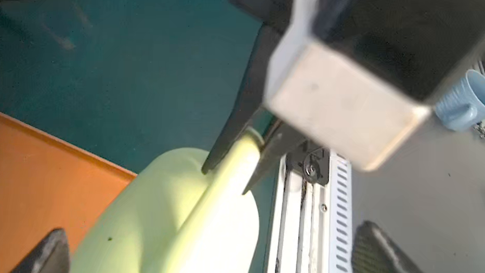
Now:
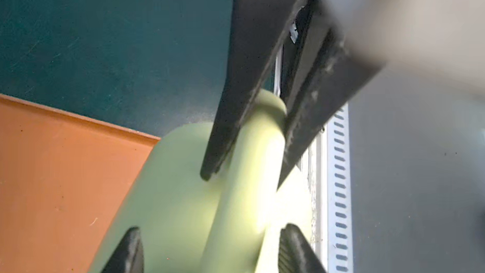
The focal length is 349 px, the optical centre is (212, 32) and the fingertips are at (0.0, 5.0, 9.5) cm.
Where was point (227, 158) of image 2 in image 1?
[221, 162]
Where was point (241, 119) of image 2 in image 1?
[235, 138]
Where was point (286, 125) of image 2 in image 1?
[261, 150]
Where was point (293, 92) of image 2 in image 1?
[269, 133]
